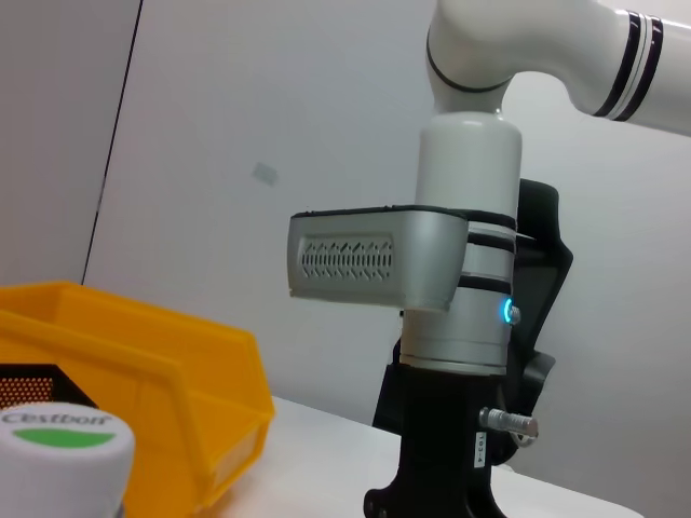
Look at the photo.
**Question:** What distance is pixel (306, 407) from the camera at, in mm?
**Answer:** 782

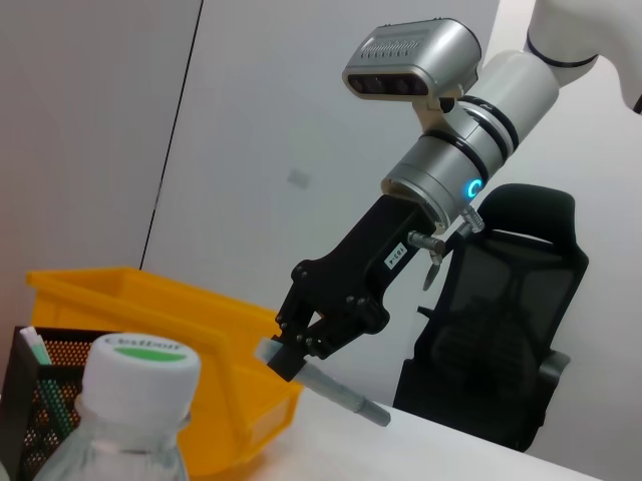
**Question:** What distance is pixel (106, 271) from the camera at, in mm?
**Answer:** 597

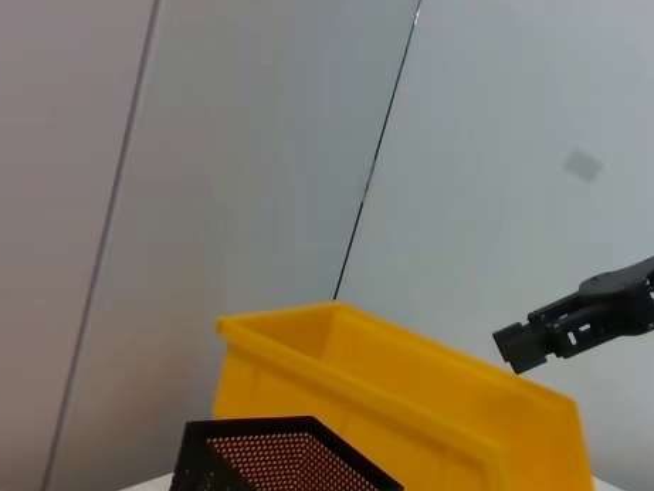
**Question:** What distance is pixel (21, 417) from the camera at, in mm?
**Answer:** 494

